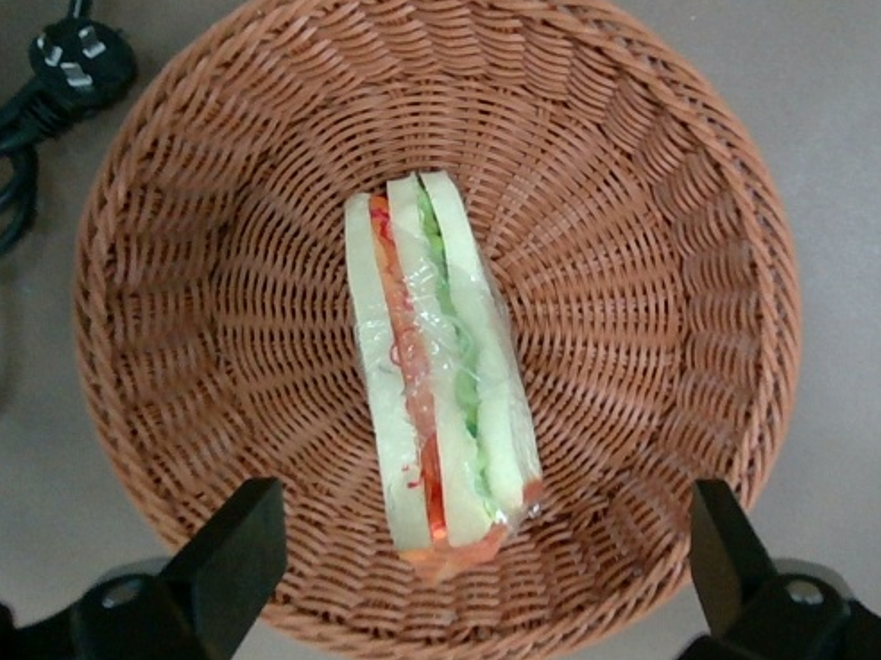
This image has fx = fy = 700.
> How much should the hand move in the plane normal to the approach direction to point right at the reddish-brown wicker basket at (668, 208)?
right 6.6 cm, up 5.5 cm
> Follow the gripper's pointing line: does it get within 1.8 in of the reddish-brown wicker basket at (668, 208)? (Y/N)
N
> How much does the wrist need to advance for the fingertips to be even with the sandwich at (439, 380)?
7.1 cm
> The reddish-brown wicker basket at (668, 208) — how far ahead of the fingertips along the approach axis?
14.9 cm
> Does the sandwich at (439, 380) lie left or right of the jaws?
left
